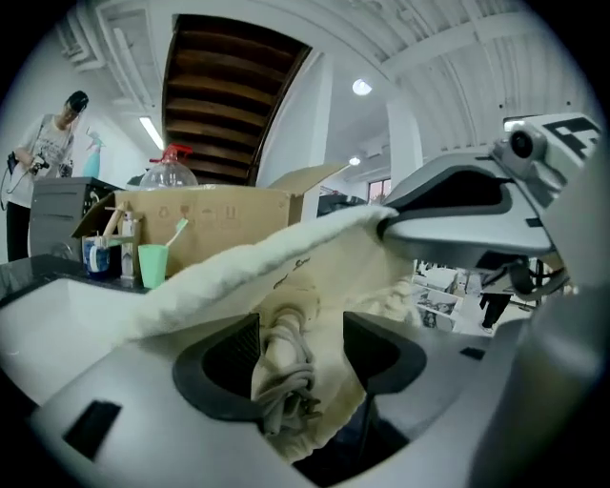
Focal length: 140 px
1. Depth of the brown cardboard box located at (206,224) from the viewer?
33.6 centimeters
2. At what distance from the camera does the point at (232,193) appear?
34.4 centimeters
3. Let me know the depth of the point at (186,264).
33.7 centimeters
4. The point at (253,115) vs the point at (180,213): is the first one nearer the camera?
no
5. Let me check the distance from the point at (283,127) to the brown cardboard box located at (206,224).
154.8 centimeters
